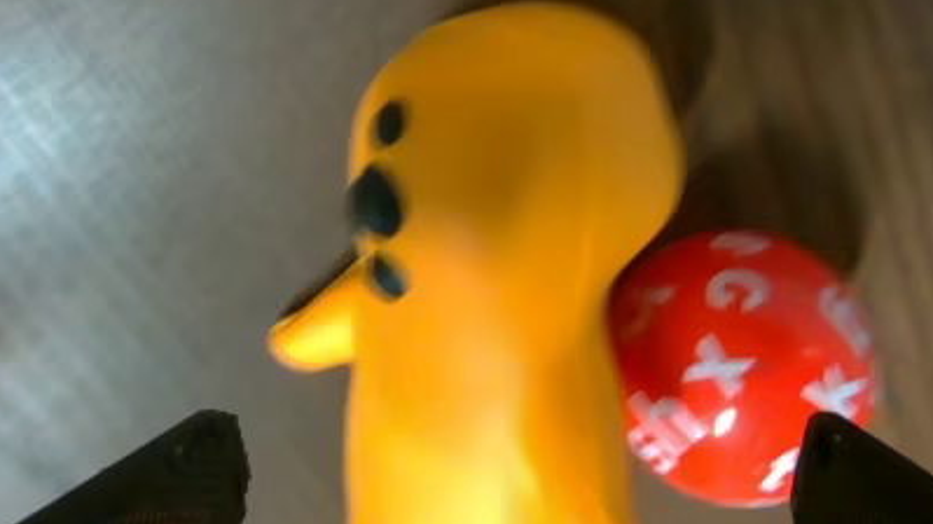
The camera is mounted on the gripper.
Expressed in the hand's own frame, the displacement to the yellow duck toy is 0.002 meters right, 0.020 meters up and 0.051 meters forward.
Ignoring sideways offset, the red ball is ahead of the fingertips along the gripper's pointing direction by 0.062 meters.
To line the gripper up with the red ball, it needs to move 0.050 meters right.
